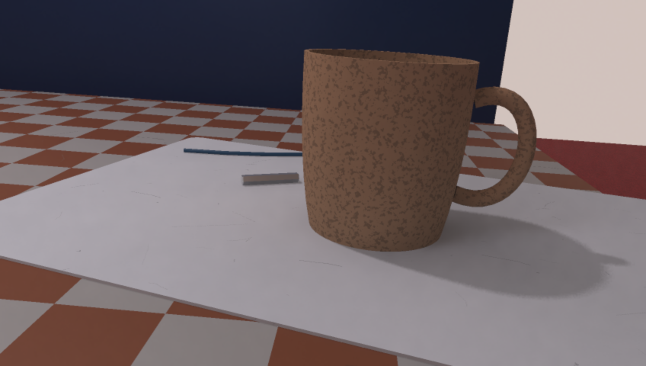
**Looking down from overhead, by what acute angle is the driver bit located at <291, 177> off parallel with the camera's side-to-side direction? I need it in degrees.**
21

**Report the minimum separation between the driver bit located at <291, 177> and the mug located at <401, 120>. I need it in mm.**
49

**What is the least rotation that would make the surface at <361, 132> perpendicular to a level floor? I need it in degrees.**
2

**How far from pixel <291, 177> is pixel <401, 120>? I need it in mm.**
152

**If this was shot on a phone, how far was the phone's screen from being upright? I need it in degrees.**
17

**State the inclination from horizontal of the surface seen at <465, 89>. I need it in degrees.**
90

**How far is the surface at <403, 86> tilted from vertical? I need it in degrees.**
0

